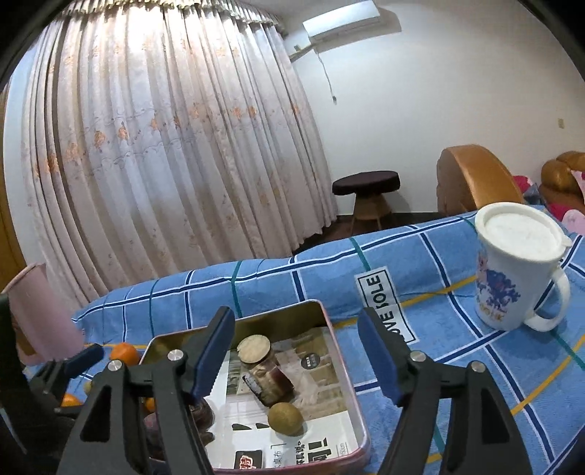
which of the jar at (265, 373) and the tin at (278, 318) does the camera see from farther away

The tin

Which sits further from the lens, pixel (173, 313) or pixel (302, 155)?

Pixel (302, 155)

Pixel (245, 279) nearer to the lens than pixel (340, 425)? True or false?

False

What's the camera's distance to pixel (321, 223) in inches?

89.7 inches

Tell me which of pixel (298, 151) and pixel (200, 147) sits nearer to the lens.

Pixel (200, 147)

Distance from the jar at (265, 373) to pixel (321, 223) in inches?

85.7 inches

